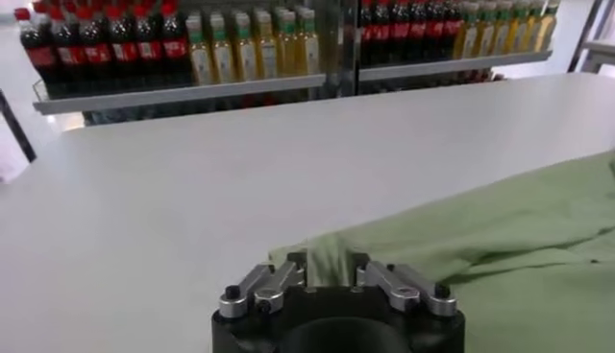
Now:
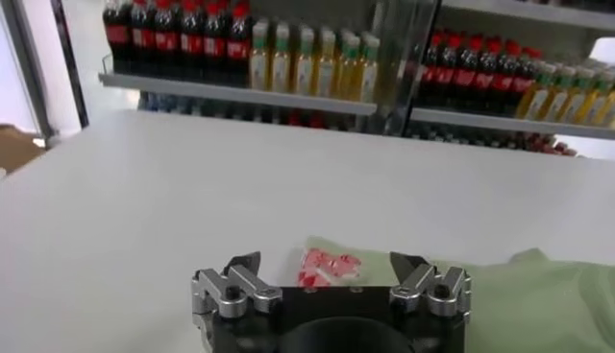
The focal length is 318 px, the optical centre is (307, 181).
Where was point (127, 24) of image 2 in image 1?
[50, 44]
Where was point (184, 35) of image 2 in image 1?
[116, 45]
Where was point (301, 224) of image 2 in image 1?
[285, 193]
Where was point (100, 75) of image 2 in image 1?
[35, 104]
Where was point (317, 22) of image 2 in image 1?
[249, 5]
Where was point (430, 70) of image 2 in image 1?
[368, 30]
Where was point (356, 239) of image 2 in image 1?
[337, 193]
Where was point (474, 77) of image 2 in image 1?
[409, 28]
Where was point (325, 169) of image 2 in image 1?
[293, 141]
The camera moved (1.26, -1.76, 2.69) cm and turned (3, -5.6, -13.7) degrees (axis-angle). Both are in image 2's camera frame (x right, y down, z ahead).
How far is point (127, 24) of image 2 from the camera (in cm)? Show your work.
In image 1: (50, 44)
Lens distortion: small
With the camera's turn undone = (50, 44) rotated by (-3, 5.6, 13.7) degrees = (136, 23)
Disparity in x = 136 − 127 = 9 px, too small to triangulate
Estimated depth ≈ 91.5 cm
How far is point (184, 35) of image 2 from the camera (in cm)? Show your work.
In image 1: (116, 45)
Lens distortion: small
With the camera's turn undone = (116, 45) rotated by (-3, 5.6, 13.7) degrees = (192, 35)
Disparity in x = 192 − 184 = 8 px, too small to triangulate
Estimated depth ≈ 93.7 cm
